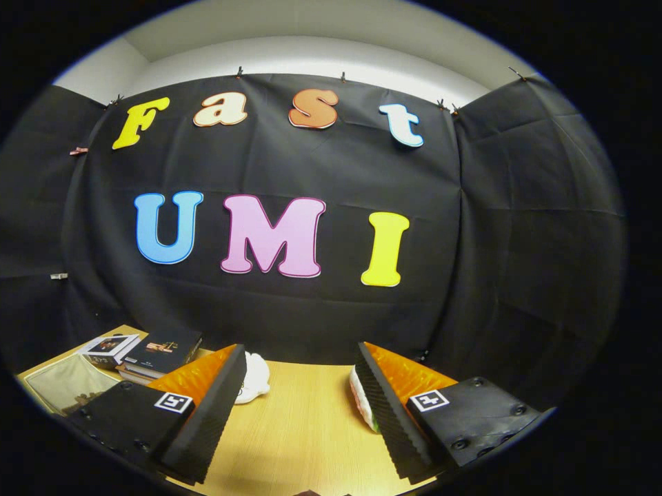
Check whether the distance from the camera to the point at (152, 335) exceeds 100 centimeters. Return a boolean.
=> False
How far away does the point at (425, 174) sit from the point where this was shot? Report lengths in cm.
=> Approx. 88 centimeters.
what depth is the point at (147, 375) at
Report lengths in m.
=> Approx. 0.32 meters.
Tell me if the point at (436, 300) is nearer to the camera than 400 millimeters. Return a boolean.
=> False
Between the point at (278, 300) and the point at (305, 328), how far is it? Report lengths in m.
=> Approx. 0.17 meters.
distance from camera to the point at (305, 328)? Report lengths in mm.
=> Approx. 813 millimeters.
